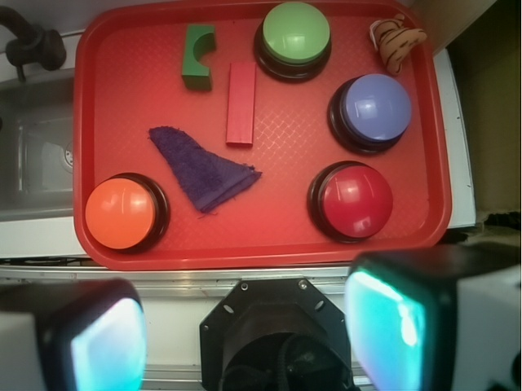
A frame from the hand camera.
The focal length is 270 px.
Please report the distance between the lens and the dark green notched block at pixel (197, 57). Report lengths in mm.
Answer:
around 292 millimetres
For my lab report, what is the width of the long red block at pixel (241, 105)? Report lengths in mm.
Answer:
around 27 millimetres
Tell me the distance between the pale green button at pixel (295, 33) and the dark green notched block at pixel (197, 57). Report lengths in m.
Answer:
around 0.108 metres
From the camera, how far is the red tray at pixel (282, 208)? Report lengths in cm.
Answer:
around 29.1 centimetres
